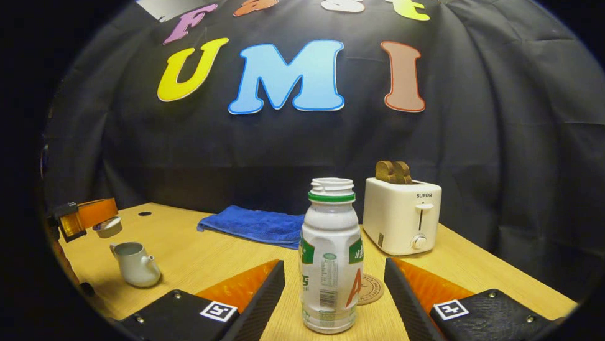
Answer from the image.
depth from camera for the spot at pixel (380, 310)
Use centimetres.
18.0 cm
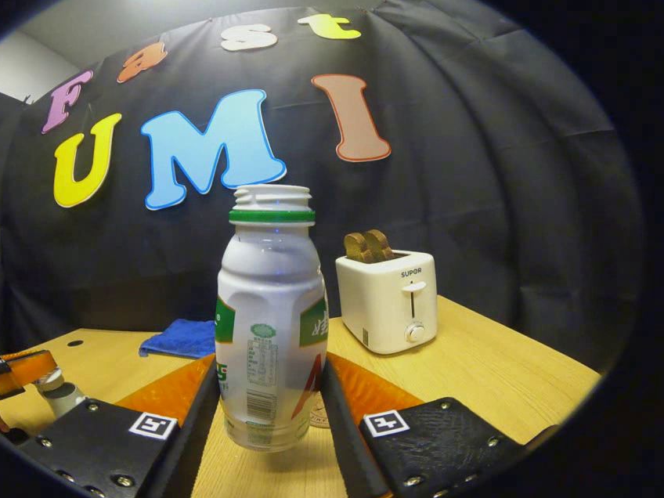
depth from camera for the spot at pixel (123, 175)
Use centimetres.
44.4 cm
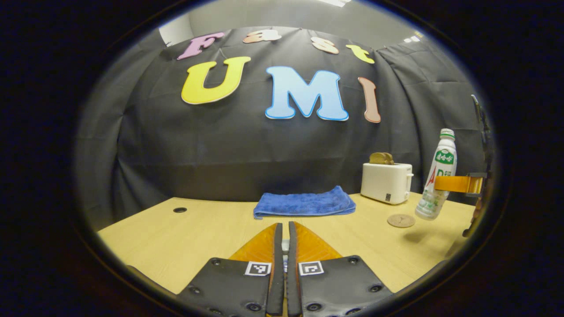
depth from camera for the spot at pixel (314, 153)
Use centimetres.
55.8 cm
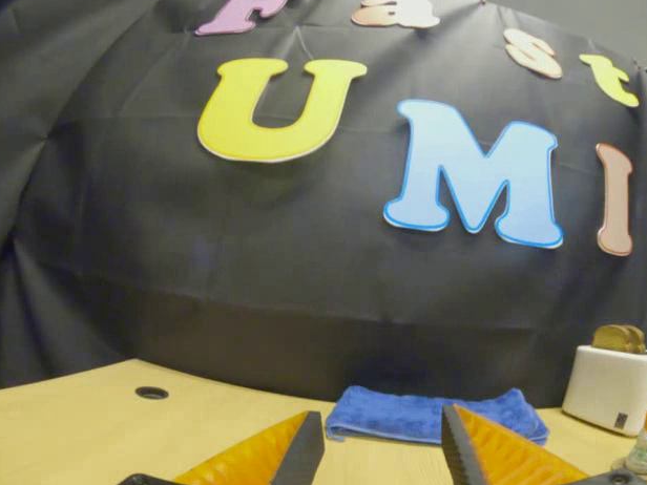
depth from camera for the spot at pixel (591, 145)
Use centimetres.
60.2 cm
